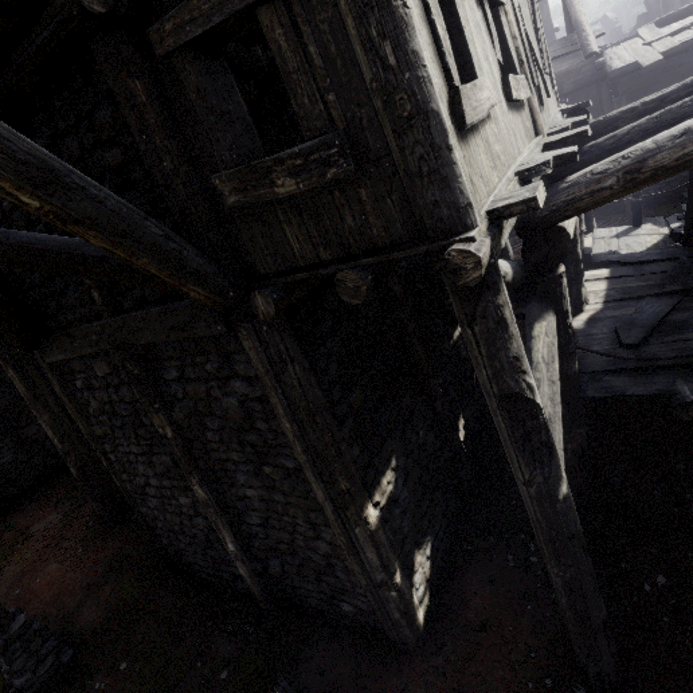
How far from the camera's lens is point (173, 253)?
3.72 meters

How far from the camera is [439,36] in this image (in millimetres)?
3105

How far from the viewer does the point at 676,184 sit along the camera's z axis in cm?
1505

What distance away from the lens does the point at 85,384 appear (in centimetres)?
691

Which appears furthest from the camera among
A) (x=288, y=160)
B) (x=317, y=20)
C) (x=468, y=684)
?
(x=468, y=684)

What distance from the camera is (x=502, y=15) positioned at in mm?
5506

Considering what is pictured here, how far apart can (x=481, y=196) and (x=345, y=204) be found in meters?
1.16

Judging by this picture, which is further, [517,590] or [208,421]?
[517,590]

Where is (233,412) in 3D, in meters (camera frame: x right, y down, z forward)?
(-1.36, 0.77, 5.22)

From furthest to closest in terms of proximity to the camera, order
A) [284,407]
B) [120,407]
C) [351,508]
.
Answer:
1. [120,407]
2. [351,508]
3. [284,407]

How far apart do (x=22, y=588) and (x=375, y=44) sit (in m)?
12.2

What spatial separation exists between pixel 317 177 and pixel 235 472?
4193 millimetres

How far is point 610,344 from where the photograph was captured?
6295mm

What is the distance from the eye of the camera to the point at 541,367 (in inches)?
180

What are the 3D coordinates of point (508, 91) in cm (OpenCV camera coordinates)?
(196, -310, 499)

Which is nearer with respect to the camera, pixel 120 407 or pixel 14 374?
pixel 120 407

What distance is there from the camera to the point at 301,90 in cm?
308

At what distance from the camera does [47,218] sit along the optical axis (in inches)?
123

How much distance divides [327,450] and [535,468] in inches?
84.1

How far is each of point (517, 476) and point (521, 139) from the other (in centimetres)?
423

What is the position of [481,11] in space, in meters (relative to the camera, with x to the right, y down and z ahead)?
(1.57, -3.92, 4.73)

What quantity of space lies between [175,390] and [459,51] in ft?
16.5

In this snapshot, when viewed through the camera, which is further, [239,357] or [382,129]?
[239,357]
